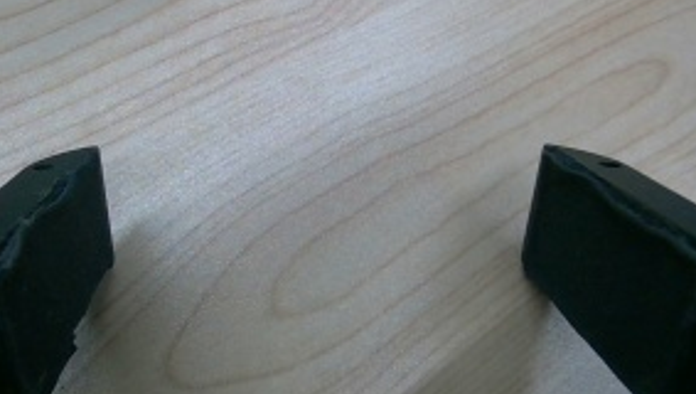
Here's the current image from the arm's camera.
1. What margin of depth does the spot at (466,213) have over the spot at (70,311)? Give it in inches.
1.4 inches.
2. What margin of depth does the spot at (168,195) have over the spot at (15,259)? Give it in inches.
1.7 inches.
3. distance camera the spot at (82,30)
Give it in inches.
4.6 inches.
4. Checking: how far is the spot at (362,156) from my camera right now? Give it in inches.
4.5 inches.
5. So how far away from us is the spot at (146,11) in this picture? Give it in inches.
4.8 inches.
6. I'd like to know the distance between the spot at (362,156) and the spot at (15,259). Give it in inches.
2.7 inches.
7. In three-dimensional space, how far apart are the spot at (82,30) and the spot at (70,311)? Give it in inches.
2.9 inches.
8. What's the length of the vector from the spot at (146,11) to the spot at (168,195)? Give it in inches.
1.9 inches.
